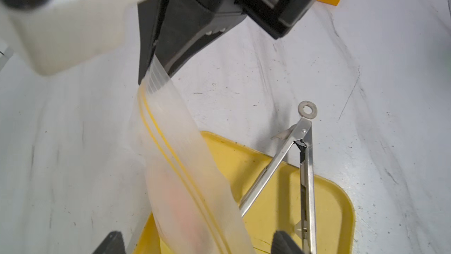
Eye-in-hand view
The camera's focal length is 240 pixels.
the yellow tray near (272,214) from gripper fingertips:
22.2 centimetres
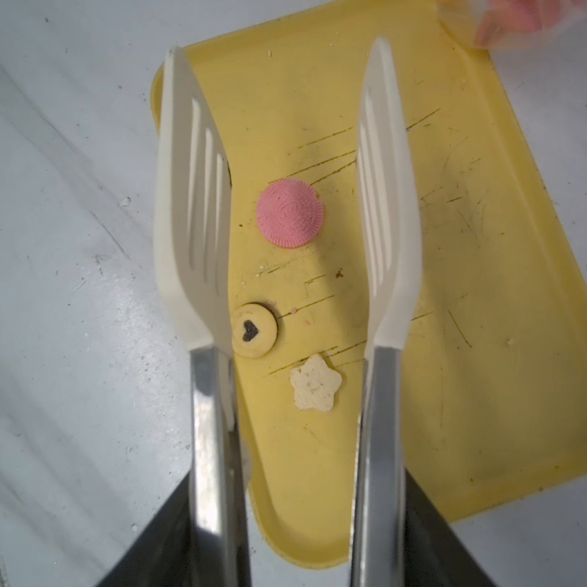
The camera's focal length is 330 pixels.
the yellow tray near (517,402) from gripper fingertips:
16.5 centimetres
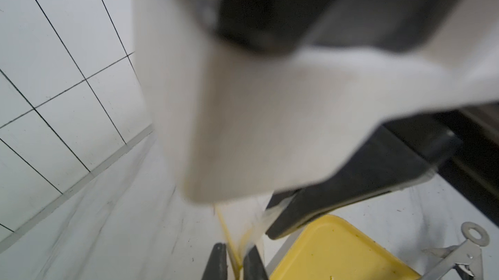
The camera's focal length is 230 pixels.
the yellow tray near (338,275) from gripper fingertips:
24.0 centimetres
